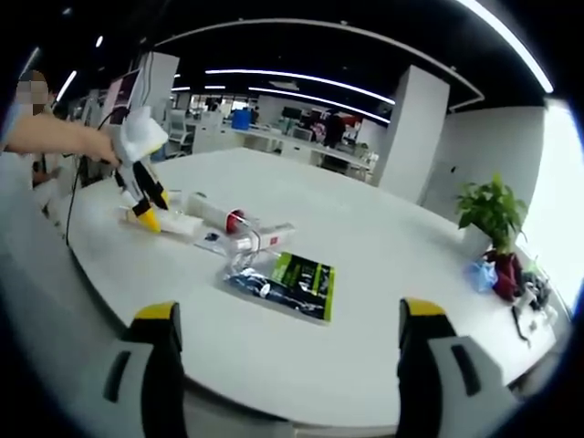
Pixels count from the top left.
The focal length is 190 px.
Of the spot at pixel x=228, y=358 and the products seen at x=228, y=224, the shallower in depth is the spot at pixel x=228, y=358.
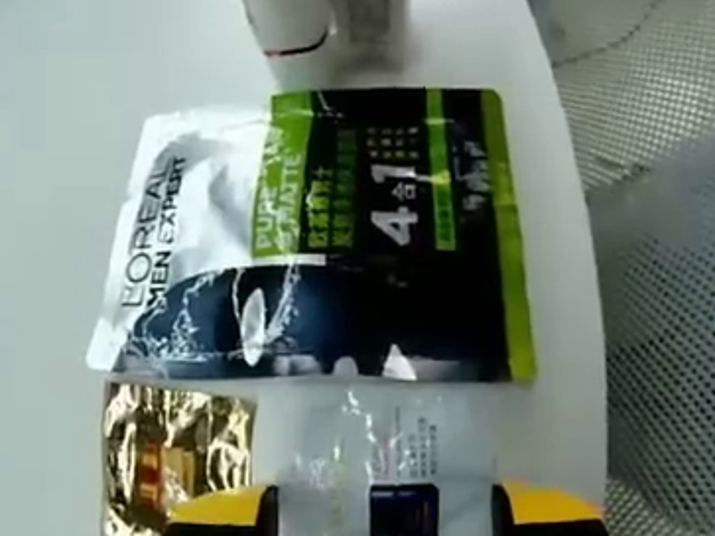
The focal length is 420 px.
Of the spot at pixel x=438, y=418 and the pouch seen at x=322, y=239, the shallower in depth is the spot at pixel x=438, y=418.
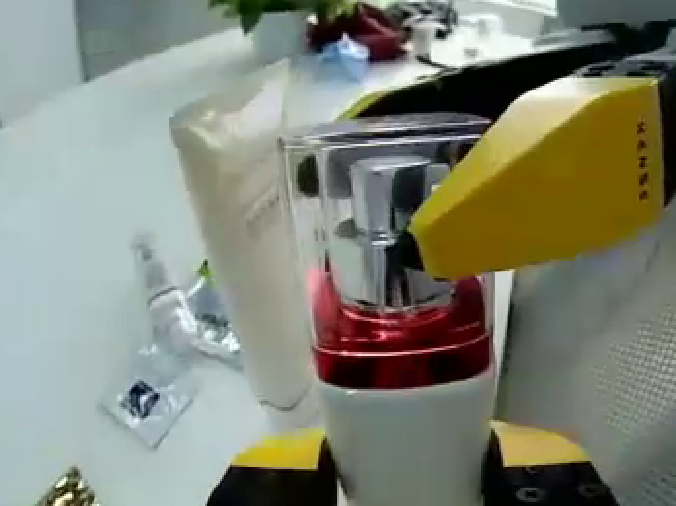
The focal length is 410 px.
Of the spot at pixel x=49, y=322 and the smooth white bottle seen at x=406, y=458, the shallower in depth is the smooth white bottle seen at x=406, y=458.
